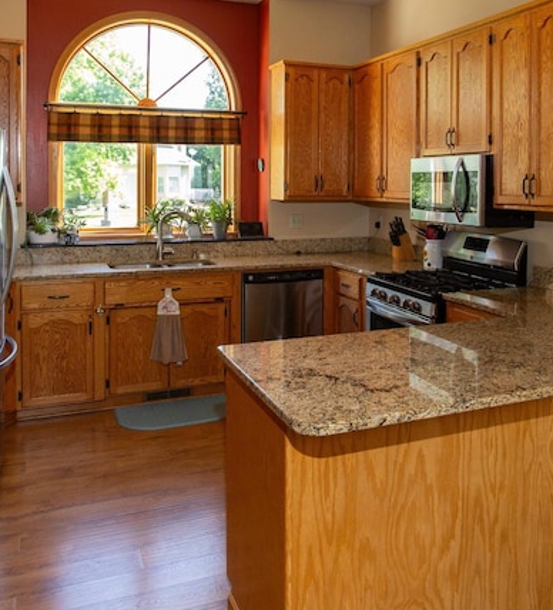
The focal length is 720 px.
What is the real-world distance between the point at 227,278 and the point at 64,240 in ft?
3.82

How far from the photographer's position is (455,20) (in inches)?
170

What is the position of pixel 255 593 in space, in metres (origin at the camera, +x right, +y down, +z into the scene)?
(-0.06, 0.86, 2.17)

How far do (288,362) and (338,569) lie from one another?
61cm

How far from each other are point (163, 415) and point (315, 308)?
1.28 metres

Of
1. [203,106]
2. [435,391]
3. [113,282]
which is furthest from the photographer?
[203,106]

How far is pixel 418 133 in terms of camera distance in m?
4.28

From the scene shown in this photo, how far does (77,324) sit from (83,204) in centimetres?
118

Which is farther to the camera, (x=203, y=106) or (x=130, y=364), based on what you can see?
(x=203, y=106)

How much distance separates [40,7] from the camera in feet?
16.2

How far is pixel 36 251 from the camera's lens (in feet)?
15.9

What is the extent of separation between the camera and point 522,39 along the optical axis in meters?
3.28

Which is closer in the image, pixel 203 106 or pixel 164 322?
pixel 164 322

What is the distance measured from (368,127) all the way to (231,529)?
3.28 meters

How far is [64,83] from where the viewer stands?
5.13m

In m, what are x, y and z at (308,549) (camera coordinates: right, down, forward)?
(0.09, 0.65, 1.92)

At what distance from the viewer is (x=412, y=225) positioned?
504cm

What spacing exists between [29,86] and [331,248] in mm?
2453

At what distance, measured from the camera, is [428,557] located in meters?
2.06

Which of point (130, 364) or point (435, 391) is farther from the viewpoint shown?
point (130, 364)

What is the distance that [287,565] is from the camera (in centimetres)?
190

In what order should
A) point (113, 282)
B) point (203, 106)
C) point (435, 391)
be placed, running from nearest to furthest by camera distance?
point (435, 391) → point (113, 282) → point (203, 106)

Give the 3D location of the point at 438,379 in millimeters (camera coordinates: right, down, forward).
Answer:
(457, 211, 2003)
